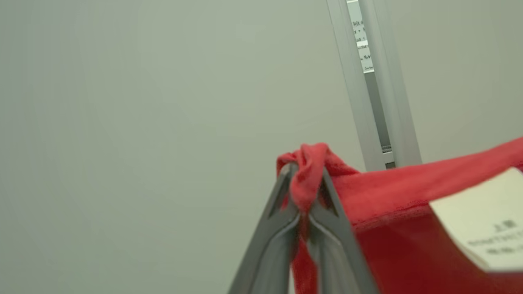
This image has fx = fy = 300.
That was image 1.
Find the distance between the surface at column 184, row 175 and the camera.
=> 44.3 cm
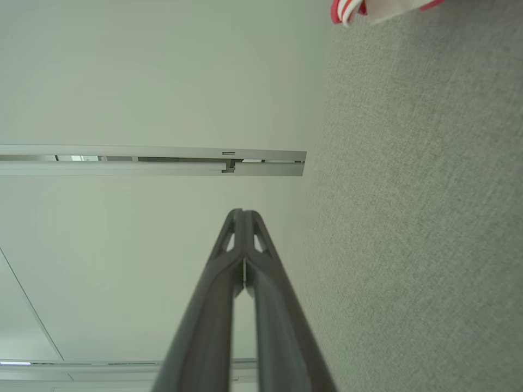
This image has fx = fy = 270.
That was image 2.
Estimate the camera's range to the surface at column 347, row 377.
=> 28.6 cm
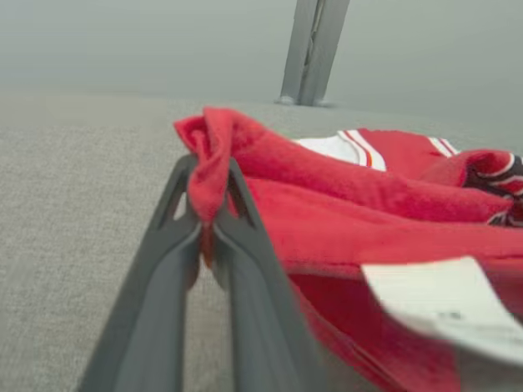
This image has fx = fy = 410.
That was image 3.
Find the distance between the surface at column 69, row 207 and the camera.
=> 24.3 cm
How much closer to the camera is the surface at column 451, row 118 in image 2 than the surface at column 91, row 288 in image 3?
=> 4.3 cm
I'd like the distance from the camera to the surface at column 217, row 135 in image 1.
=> 43.7 cm
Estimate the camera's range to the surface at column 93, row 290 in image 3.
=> 20.5 cm
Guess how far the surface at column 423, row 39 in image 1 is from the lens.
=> 41.3 cm
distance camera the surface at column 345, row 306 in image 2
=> 29.1 cm
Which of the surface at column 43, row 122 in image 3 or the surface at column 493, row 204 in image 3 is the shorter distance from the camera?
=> the surface at column 493, row 204 in image 3
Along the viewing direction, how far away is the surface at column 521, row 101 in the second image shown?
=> 12.5 cm
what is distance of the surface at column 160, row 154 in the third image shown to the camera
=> 30.0 cm
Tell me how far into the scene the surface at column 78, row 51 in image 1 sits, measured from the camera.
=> 43.7 cm
